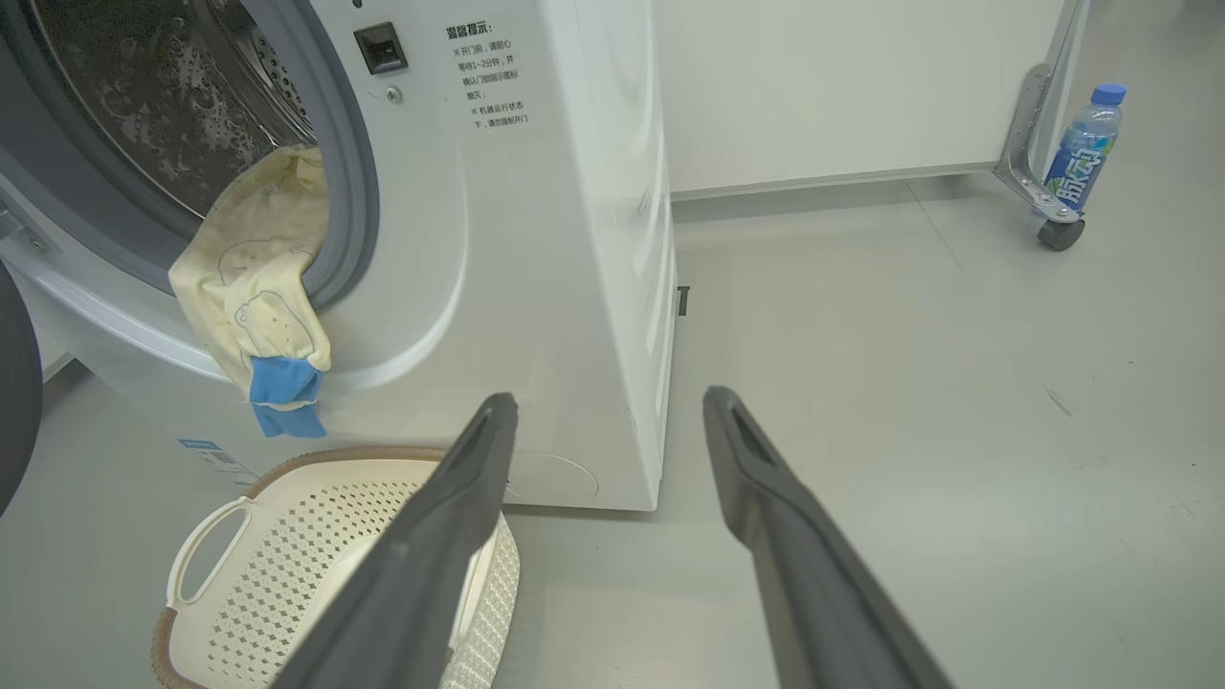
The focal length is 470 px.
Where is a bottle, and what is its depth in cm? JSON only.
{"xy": [1091, 135], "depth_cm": 66.2}
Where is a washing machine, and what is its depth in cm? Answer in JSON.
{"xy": [474, 106], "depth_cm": 23.7}
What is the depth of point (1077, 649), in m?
0.376
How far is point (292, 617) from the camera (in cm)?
49.6
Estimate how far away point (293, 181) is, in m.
0.469
